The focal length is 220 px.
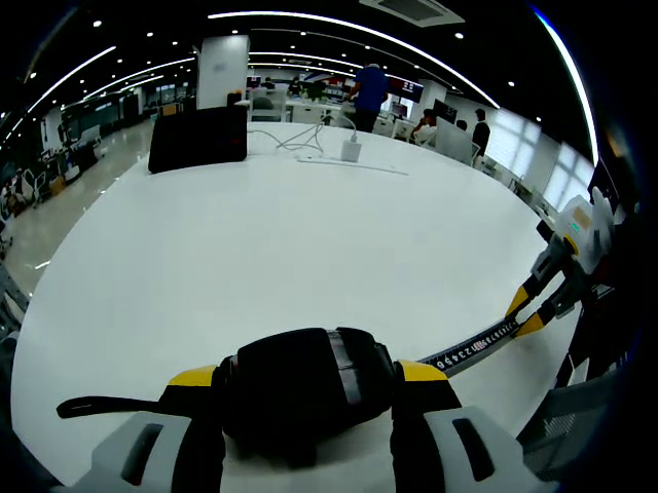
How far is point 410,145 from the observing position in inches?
39.45

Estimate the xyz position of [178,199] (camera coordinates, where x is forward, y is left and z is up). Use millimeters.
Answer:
(280, 214, 92)

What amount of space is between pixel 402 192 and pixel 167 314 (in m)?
0.442

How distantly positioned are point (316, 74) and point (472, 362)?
6.606 m

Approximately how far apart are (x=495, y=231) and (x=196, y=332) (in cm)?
58.8

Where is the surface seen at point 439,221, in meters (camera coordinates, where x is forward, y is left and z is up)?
(0.351, -0.222, 0.070)

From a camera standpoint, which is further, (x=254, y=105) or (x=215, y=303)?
(x=254, y=105)

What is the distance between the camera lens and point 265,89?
2.214 m

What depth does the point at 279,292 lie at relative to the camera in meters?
0.191

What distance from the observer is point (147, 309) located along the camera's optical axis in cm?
14.9

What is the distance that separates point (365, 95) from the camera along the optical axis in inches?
91.70

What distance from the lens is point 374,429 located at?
11.4cm

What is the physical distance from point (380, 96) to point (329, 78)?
3.336 m

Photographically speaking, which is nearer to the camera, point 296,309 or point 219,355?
point 219,355

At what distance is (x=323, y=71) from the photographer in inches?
171.23

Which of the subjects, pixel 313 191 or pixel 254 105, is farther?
pixel 254 105

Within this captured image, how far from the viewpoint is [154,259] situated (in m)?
0.191
